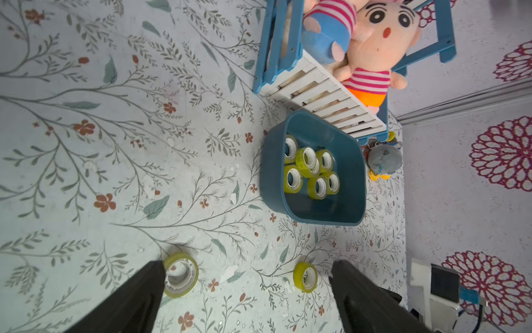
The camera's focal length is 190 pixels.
Q: Which side of the tape @ (181,268), right or left, should a spoon go if it must sit between the tape @ (181,268) and the yellow roll @ (292,188) in the picture?
A: Right.
Q: If this shot were printed on clear film and looked at from the front, would the tape @ (181,268) appear on the left or right of the yellow roll @ (292,188)?
A: Left.
Q: If this were one lens of a stereo pair, which would show the larger disparity between left and right images: the tape @ (181,268) or the yellow roll @ (292,188)?
A: The tape.
Q: In a depth visualization where nearer surfaces are drawn brighter, which would appear darker, the yellow roll @ (292,188) or the tape @ (181,268)?
A: The yellow roll.
